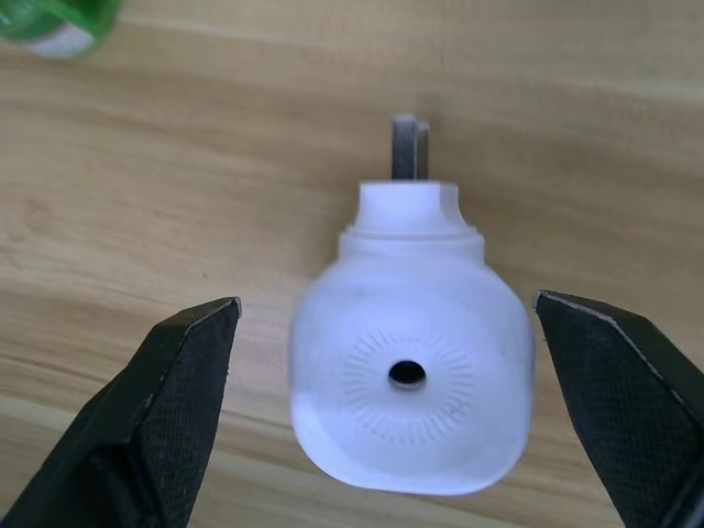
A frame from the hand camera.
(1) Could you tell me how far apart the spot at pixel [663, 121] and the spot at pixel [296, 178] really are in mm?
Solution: Approximately 102 mm
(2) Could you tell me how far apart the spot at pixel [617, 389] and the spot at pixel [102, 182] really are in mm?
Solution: Approximately 146 mm
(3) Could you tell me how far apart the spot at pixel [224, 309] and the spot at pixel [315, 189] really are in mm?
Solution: Approximately 49 mm
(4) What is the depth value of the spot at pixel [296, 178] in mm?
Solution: Approximately 126 mm
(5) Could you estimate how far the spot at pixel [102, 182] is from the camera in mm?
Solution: Approximately 134 mm
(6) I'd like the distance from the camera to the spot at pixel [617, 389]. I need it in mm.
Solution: Approximately 72 mm
